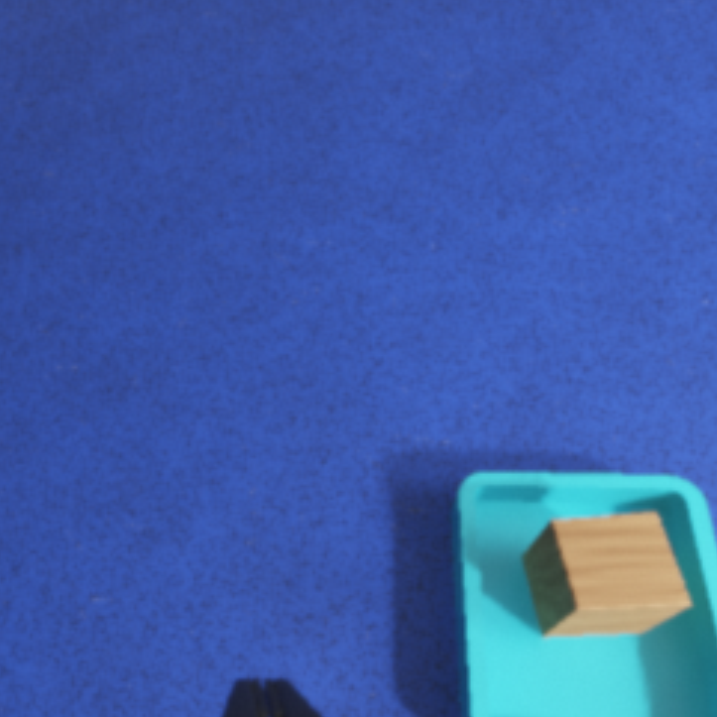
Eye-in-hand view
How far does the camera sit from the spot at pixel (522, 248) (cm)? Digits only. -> 47.0
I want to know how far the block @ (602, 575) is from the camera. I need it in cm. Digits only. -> 26.8
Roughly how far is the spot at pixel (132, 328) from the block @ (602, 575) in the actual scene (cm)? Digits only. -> 32.0
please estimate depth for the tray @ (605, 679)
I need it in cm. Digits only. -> 27.7
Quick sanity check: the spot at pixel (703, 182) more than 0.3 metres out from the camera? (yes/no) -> Yes
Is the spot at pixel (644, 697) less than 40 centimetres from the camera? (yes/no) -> Yes
